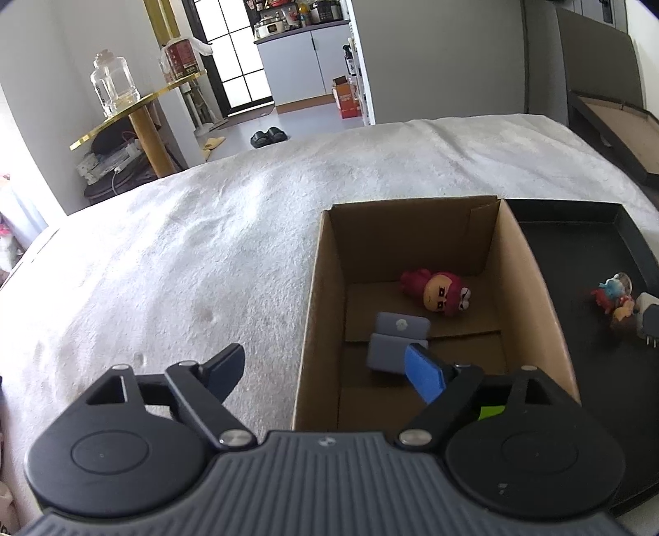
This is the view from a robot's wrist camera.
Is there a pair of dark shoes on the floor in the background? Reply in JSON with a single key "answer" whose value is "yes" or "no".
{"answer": "yes"}
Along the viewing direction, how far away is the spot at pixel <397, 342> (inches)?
7.7 in
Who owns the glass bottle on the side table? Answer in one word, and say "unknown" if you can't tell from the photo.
Unknown
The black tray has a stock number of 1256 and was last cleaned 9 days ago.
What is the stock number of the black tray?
The black tray's stock number is 1256.
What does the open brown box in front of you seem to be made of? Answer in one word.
Cardboard
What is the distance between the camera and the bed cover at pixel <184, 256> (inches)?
16.0 in
